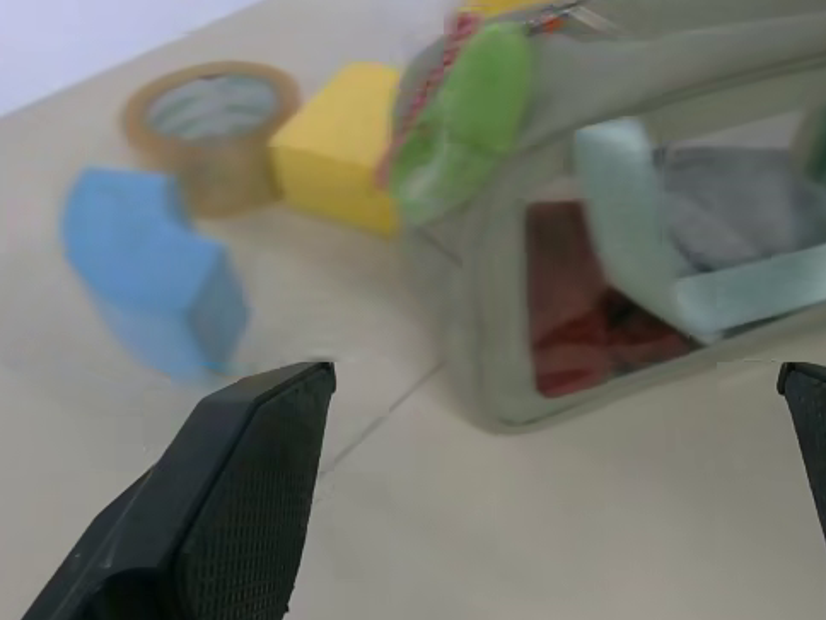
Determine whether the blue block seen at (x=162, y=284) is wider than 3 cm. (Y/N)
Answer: Y
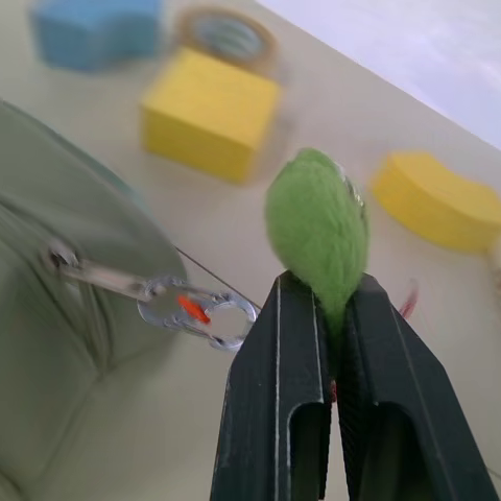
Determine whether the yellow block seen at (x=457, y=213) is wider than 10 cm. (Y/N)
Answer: N
